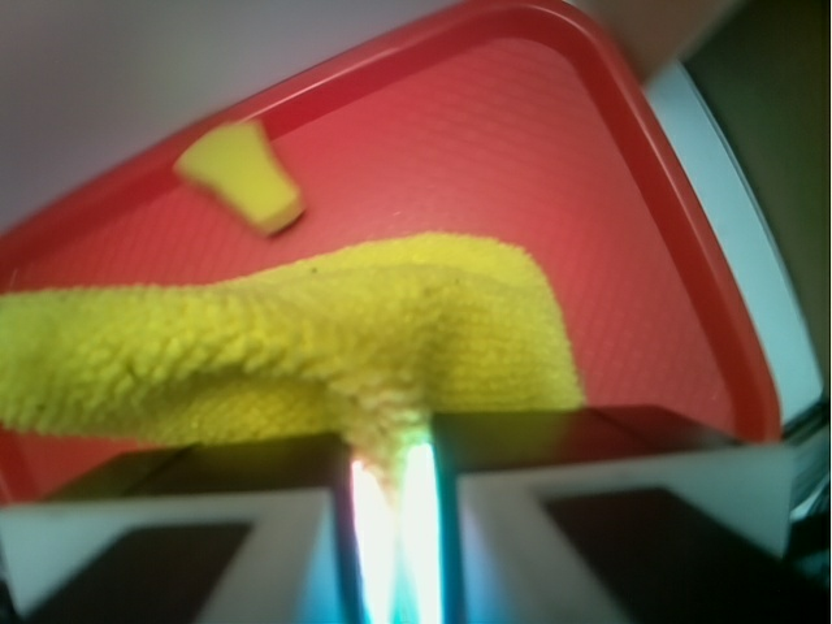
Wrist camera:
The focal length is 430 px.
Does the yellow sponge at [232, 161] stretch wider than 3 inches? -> No
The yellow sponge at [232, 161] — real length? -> 2.5 inches
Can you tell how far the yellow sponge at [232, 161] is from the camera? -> 8.5 inches
